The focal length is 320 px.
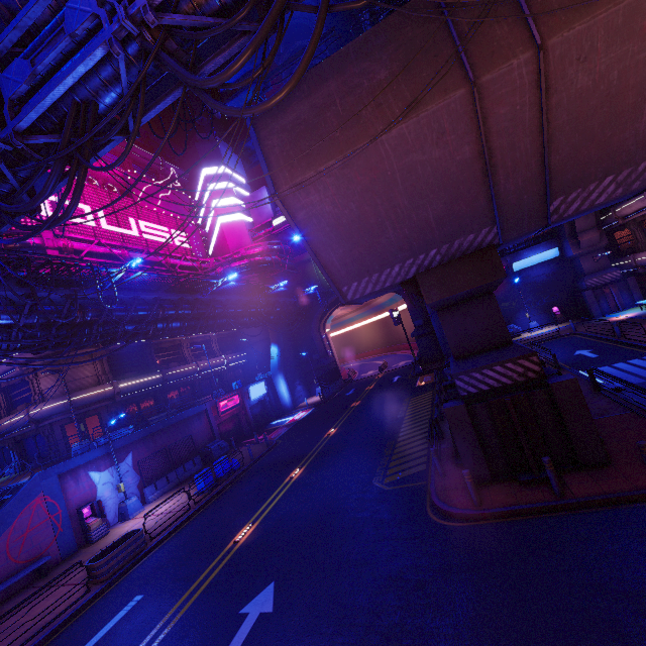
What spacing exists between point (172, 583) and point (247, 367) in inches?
1383

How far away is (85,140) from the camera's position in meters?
8.35

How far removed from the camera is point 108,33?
707 cm

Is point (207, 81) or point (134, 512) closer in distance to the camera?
point (207, 81)

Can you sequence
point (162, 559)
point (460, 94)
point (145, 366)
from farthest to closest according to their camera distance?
point (145, 366)
point (162, 559)
point (460, 94)

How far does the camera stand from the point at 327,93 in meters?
8.99

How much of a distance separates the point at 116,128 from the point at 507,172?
1074 centimetres

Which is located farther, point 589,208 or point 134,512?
point 134,512

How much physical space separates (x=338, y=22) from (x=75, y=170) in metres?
67.6

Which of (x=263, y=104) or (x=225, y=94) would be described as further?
(x=225, y=94)

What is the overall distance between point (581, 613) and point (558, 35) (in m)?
11.8

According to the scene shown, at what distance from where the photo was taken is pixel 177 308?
21.3 metres

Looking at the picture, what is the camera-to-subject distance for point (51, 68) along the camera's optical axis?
8.89 metres

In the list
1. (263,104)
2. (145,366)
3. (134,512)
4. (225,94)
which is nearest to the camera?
(263,104)

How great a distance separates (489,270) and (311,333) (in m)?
34.4

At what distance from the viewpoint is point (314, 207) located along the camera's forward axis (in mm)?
9969

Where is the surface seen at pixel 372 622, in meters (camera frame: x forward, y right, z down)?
(7.34, 1.14, 6.80)

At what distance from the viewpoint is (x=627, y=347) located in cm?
2008

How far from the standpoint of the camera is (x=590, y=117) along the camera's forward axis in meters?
8.21

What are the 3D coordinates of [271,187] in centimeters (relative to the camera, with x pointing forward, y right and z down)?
(966, -156, -406)

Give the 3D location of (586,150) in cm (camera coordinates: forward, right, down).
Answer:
(876, 716, -467)

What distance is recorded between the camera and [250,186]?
56.6m

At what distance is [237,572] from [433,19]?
1714cm
